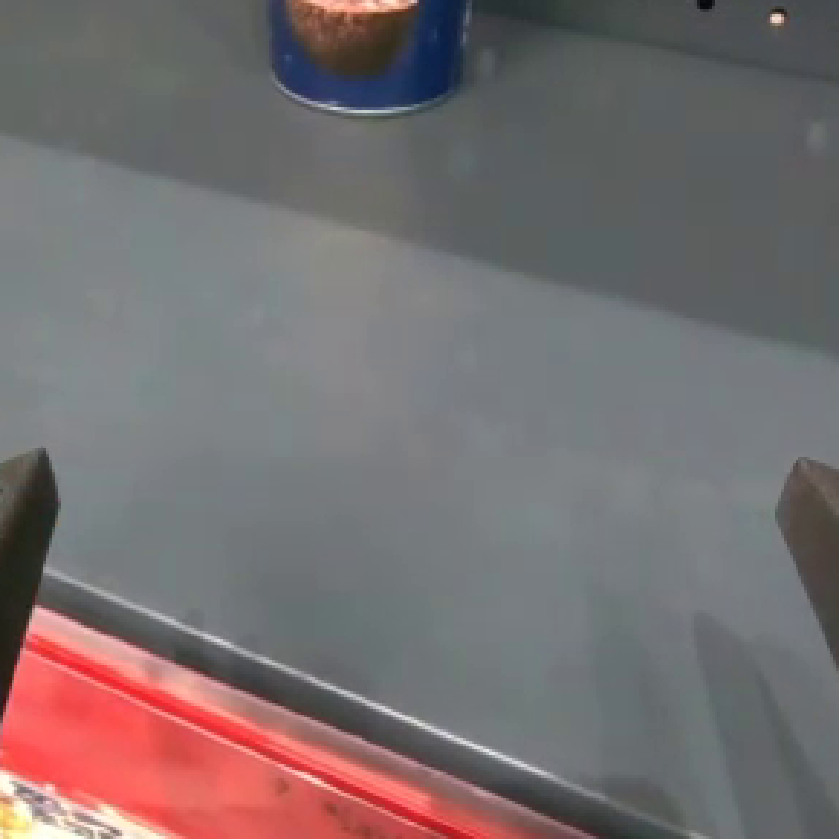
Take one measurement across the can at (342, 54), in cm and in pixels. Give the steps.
True span: about 6.6 cm
Endpoints: (273, 54), (464, 54)
Apparent span = 464 - 273 = 191 px
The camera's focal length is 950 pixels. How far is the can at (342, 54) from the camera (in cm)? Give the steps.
Distance from the camera = focal length * true span / apparent span = 950 * 6.6 / 191 = 32.8 cm
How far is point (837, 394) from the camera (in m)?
0.242
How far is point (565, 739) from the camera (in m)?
0.184
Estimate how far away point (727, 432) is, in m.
0.233
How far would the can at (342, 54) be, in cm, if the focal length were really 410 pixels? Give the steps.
Distance from the camera = focal length * true span / apparent span = 410 * 6.6 / 191 = 14.2 cm
